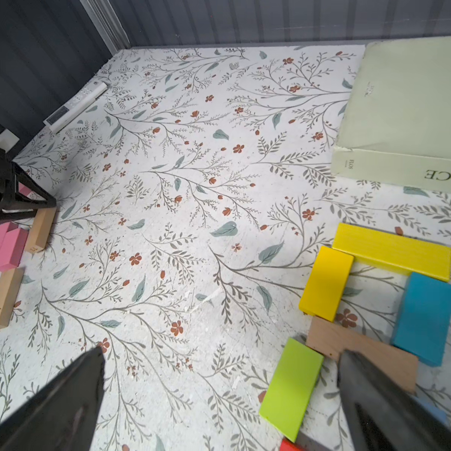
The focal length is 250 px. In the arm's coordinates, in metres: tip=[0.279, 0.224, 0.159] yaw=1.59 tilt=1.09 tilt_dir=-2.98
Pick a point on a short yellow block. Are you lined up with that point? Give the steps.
Short yellow block: pixel (318, 301)
Spot straight below the gripper: (271, 389)
Error right in the picture ≈ 0.048 m
Error up in the picture ≈ 0.061 m
Picture right, in the arm's axes = (cos(yaw), sin(yaw)) = (cos(1.59), sin(1.59)) = (-0.019, 1.000)
Picture up, in the arm's axes = (-sin(yaw), cos(yaw)) = (-1.000, -0.019)
Move = error right × picture right + error up × picture up = 0.048 × (-0.019, 1.000) + 0.061 × (-1.000, -0.019) = (-0.062, 0.047) m
Goal = tip + move = (0.279, 0.224) + (-0.062, 0.047) = (0.217, 0.271) m
Distance to move = √((-0.062)² + 0.047²) = 0.078 m
Lined up (within 0.02 m)? 0.078 ≥ 0.02, so no
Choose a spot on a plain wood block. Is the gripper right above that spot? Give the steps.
Plain wood block: pixel (331, 339)
Spot straight below the gripper: (271, 389)
Error right in the picture ≈ 0.053 m
Error up in the picture ≈ 0.032 m
Picture right, in the arm's axes = (cos(yaw), sin(yaw)) = (cos(1.59), sin(1.59)) = (-0.019, 1.000)
Picture up, in the arm's axes = (-sin(yaw), cos(yaw)) = (-1.000, -0.019)
Move = error right × picture right + error up × picture up = 0.053 × (-0.019, 1.000) + 0.032 × (-1.000, -0.019) = (-0.033, 0.052) m
Goal = tip + move = (0.279, 0.224) + (-0.033, 0.052) = (0.246, 0.276) m
Distance to move = √((-0.033)² + 0.052²) = 0.062 m
Lined up (within 0.02 m)? 0.062 ≥ 0.02, so no
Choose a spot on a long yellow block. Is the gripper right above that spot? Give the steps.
Long yellow block: pixel (381, 249)
Spot straight below the gripper: (271, 389)
Error right in the picture ≈ 0.110 m
Error up in the picture ≈ 0.099 m
Picture right, in the arm's axes = (cos(yaw), sin(yaw)) = (cos(1.59), sin(1.59)) = (-0.019, 1.000)
Picture up, in the arm's axes = (-sin(yaw), cos(yaw)) = (-1.000, -0.019)
Move = error right × picture right + error up × picture up = 0.110 × (-0.019, 1.000) + 0.099 × (-1.000, -0.019) = (-0.101, 0.108) m
Goal = tip + move = (0.279, 0.224) + (-0.101, 0.108) = (0.178, 0.332) m
Distance to move = √((-0.101)² + 0.108²) = 0.148 m
Lined up (within 0.02 m)? 0.148 ≥ 0.02, so no
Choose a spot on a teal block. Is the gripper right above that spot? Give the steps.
Teal block: pixel (426, 304)
Spot straight below the gripper: (271, 389)
Error right in the picture ≈ 0.128 m
Error up in the picture ≈ 0.052 m
Picture right, in the arm's axes = (cos(yaw), sin(yaw)) = (cos(1.59), sin(1.59)) = (-0.019, 1.000)
Picture up, in the arm's axes = (-sin(yaw), cos(yaw)) = (-1.000, -0.019)
Move = error right × picture right + error up × picture up = 0.128 × (-0.019, 1.000) + 0.052 × (-1.000, -0.019) = (-0.054, 0.127) m
Goal = tip + move = (0.279, 0.224) + (-0.054, 0.127) = (0.225, 0.351) m
Distance to move = √((-0.054)² + 0.127²) = 0.138 m
Lined up (within 0.02 m)? 0.138 ≥ 0.02, so no
